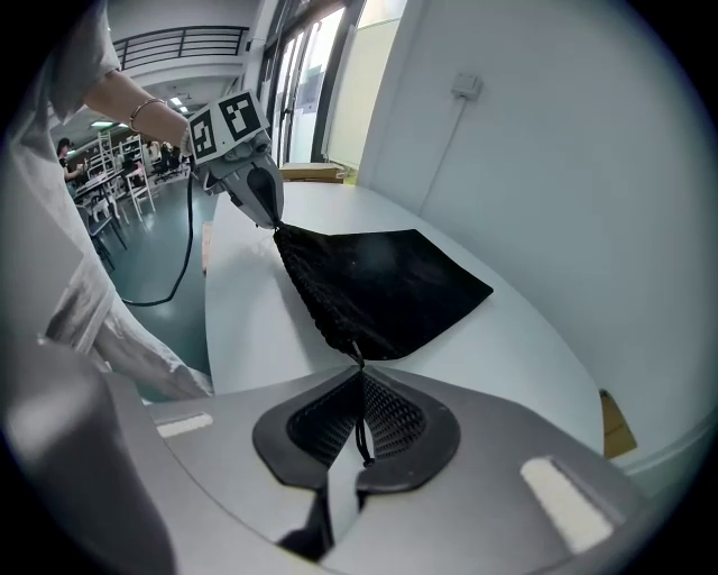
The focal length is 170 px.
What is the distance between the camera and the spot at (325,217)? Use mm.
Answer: 407 millimetres
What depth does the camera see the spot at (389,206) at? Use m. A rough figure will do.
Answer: 0.61 metres
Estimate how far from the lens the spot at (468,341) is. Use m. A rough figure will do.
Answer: 0.22 metres
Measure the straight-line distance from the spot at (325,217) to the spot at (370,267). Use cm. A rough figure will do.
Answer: 21 centimetres
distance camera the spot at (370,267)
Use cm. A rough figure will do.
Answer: 28 centimetres
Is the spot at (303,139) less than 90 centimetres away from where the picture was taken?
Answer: nope
